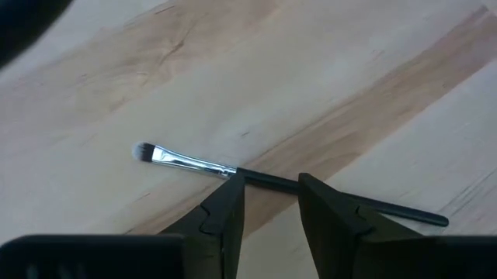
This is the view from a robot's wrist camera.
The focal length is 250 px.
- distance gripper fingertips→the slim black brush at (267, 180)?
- Approximately 1.3 centimetres.
